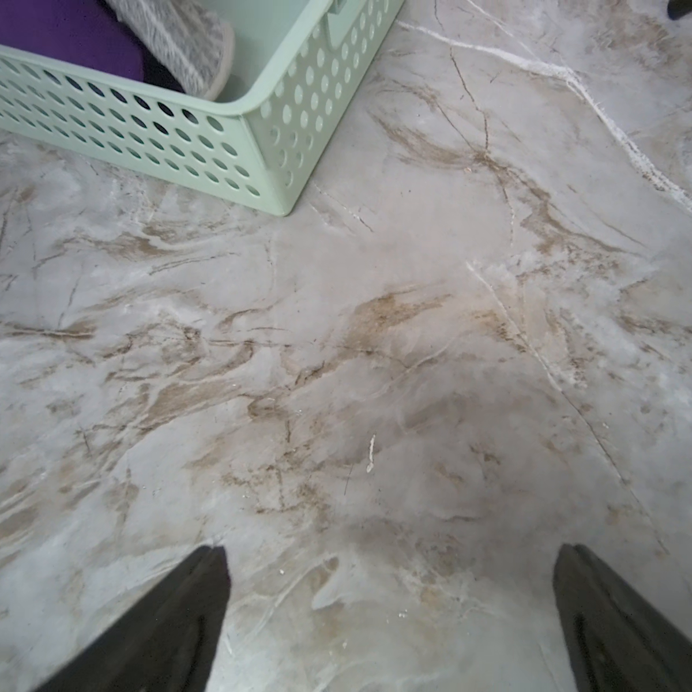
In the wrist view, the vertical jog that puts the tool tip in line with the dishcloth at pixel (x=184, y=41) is 13.7 cm up.
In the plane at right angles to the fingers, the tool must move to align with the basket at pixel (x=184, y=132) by 11.4 cm to the left and 8.9 cm up.
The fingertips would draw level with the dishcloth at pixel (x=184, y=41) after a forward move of 22.5 cm.
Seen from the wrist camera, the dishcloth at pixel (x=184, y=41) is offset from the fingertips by 13.1 cm to the left.
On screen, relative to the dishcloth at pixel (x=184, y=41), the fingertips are lower.
